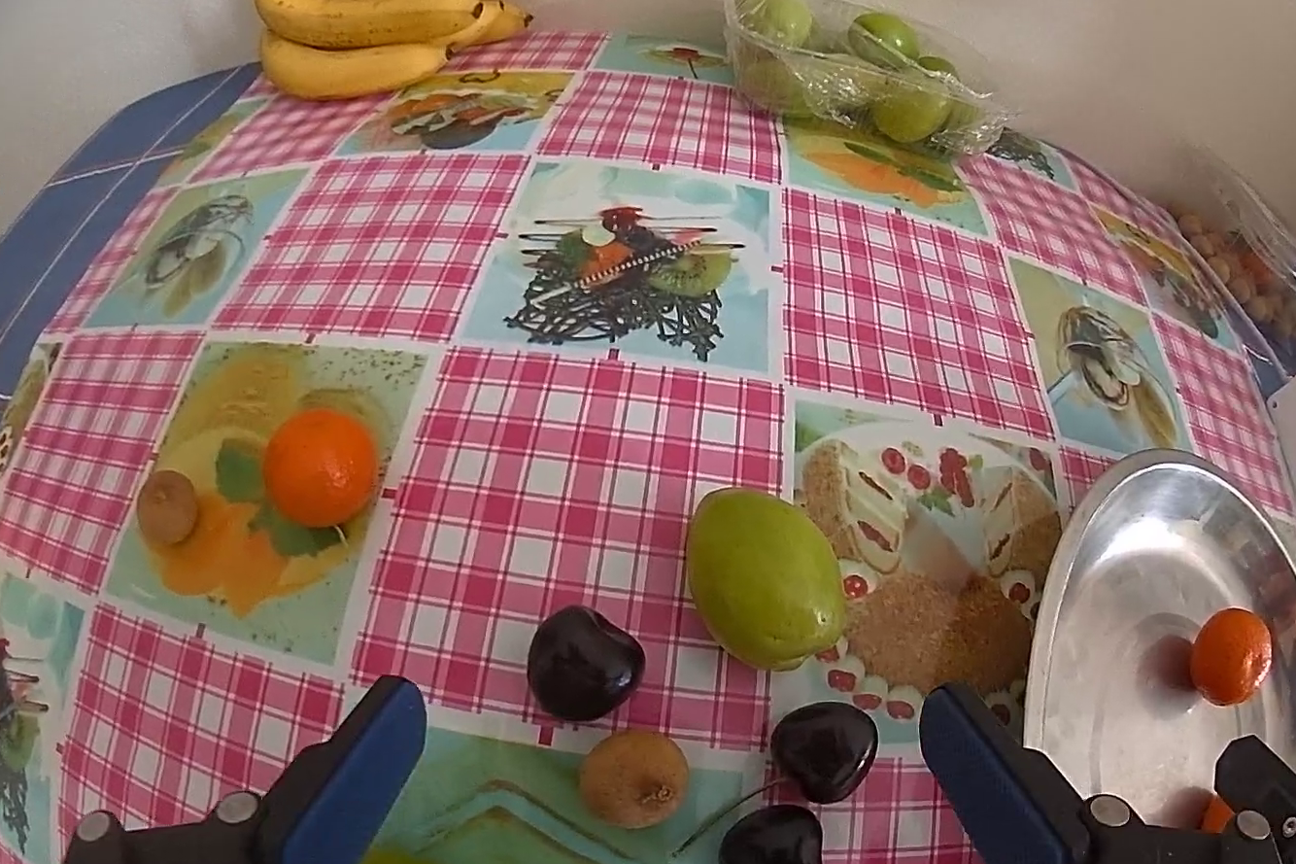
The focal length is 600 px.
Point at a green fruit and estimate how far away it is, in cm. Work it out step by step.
Pixel: (763, 573)
Edges: (749, 489), (779, 669)
Size in the image = √((779 - 749)² + (669 - 489)²) = 182 px
Actual size ≈ 4.7 cm
Distance from the camera = focal length · actual size / size in the image = 600 · 4.7 / 182 = 15.5 cm
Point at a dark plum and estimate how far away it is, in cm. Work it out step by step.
Pixel: (585, 661)
Edges: (534, 635), (624, 699)
Size in the image = √((624 - 534)² + (699 - 635)²) = 110 px
Actual size ≈ 2.7 cm
Distance from the camera = focal length · actual size / size in the image = 600 · 2.7 / 110 = 14.7 cm
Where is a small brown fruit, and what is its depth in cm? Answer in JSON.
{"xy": [633, 779], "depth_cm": 12.8}
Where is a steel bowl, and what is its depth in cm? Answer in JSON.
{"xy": [1162, 547], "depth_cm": 19.1}
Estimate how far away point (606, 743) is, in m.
0.14
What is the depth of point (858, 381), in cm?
21.0
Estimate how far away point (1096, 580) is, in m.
0.18
